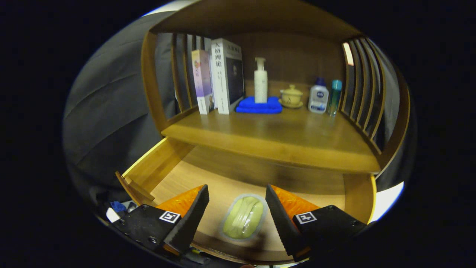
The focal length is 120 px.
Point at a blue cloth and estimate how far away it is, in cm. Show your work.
Location: (248, 107)
Opposite edges: (238, 104), (281, 105)
Span in the image = √((281 − 238)² + (105 − 104)²) = 43 px
Actual span ≈ 12.8 cm
Distance = focal length × actual span ÷ span in the image = 120 × 12.8 ÷ 43 = 35.7 cm
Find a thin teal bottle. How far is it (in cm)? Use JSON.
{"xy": [336, 86], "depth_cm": 25.0}
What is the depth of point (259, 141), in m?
0.229
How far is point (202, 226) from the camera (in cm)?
16.8
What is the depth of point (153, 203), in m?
0.201
